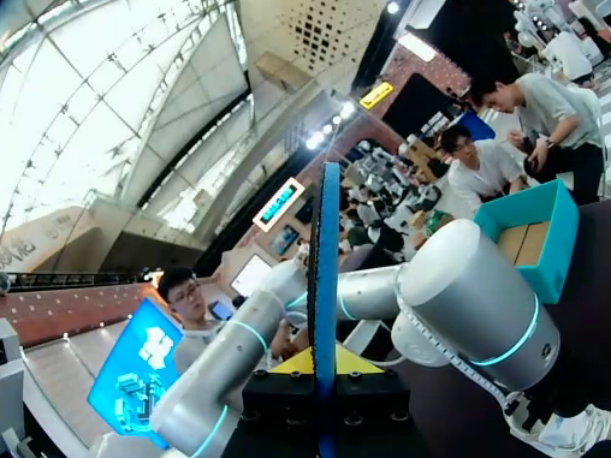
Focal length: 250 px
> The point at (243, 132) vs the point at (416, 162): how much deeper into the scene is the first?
1.69m
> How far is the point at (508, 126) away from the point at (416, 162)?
2.23m
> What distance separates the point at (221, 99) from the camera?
5.42m
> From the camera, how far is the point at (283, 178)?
7.64m
